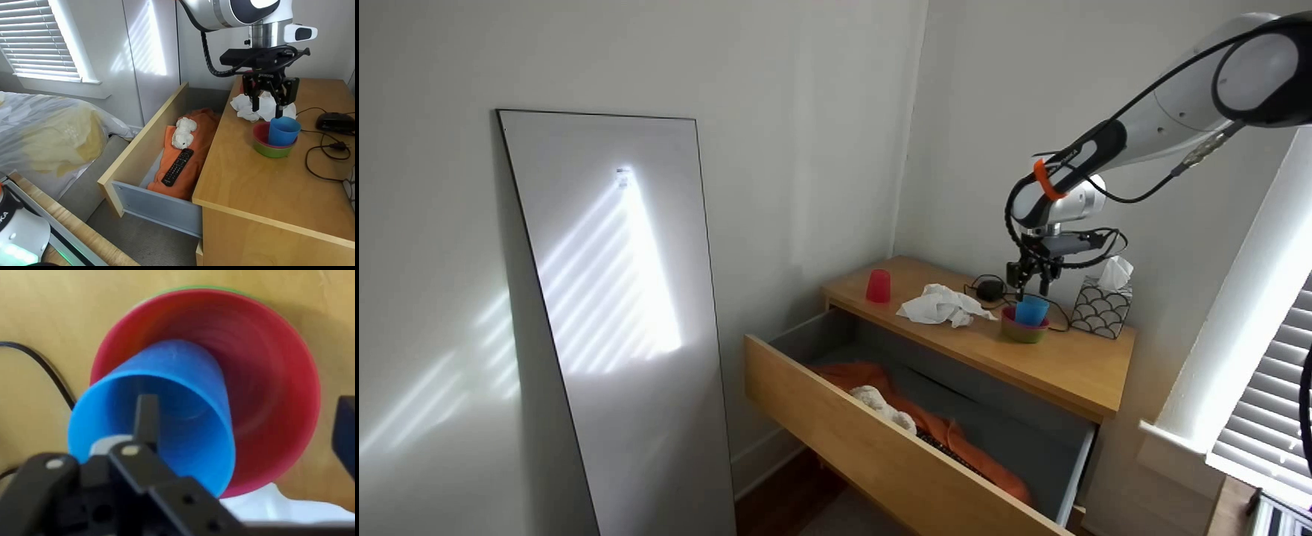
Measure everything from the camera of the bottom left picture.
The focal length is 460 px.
Operator: What is the depth separation between the spot at pixel 340,448 and the spot at pixel 146,336, the farther of the two? Reply in plain English.
Robot: Close to 106mm.
Operator: i need the depth for the red bowl located at 273,357
Reply in plain English.
Robot: It's roughly 266mm from the lens.
Operator: Is the spot at pixel 187,521 in front of the spot at pixel 14,417, as seen from the camera?
Robot: Yes
Operator: Does the spot at pixel 223,358 or the spot at pixel 32,481 sit farther from the camera? Reply in plain English.
Robot: It would be the spot at pixel 223,358.
Operator: Tell me the distance between the camera and the spot at pixel 267,343. Reply in plain English.
Robot: Somewhere near 264mm.
